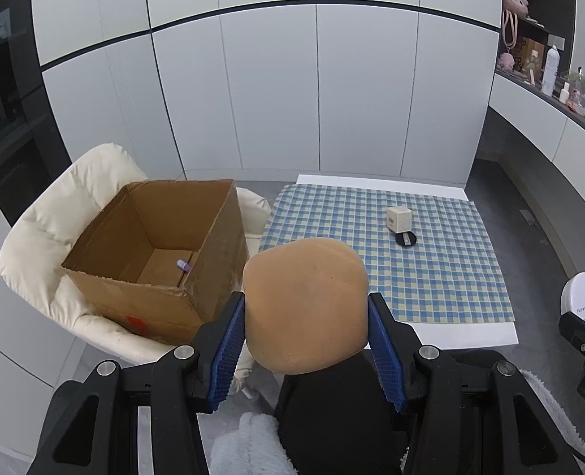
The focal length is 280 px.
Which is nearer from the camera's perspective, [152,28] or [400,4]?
[400,4]

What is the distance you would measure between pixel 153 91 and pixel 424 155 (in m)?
1.578

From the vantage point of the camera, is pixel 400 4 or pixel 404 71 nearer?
pixel 400 4

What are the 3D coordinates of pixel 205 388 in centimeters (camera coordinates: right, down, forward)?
(-2.5, 4.2, 6.6)

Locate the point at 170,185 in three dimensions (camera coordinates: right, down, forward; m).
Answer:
(-0.275, -0.116, 0.571)

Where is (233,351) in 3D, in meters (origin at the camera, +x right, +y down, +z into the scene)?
(-0.022, 0.041, 0.093)

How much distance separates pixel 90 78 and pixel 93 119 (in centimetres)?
19.1

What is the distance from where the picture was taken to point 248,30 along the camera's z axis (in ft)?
3.433

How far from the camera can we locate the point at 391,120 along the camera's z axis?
50.14 inches

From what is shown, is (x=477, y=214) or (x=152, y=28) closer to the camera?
(x=477, y=214)

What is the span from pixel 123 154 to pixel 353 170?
1.218 meters

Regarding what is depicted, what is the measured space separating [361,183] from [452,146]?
89.3 cm

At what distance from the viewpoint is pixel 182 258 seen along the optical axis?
0.688m

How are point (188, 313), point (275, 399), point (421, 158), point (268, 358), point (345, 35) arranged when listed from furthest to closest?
point (421, 158)
point (345, 35)
point (275, 399)
point (188, 313)
point (268, 358)

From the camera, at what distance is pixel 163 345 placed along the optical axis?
41.3cm

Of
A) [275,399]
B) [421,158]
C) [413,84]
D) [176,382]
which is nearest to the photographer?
[176,382]

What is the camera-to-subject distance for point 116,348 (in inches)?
15.52

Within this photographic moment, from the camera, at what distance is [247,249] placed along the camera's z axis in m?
0.671

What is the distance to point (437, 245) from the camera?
61.5cm

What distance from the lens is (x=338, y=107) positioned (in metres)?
1.282

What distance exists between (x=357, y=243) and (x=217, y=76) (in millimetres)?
1192

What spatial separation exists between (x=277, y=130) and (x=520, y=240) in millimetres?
1535

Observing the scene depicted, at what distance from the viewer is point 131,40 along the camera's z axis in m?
0.946
